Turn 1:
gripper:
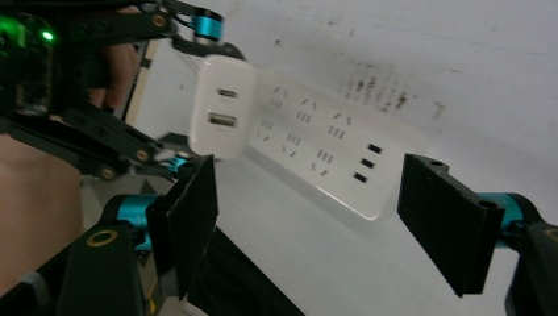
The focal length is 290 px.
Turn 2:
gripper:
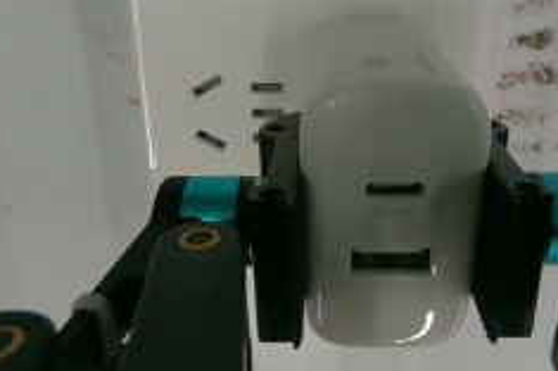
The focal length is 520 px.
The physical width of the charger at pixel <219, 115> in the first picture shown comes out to 3 centimetres.
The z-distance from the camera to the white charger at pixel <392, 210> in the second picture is 8 centimetres.
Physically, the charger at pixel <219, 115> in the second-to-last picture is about 5 centimetres in length.
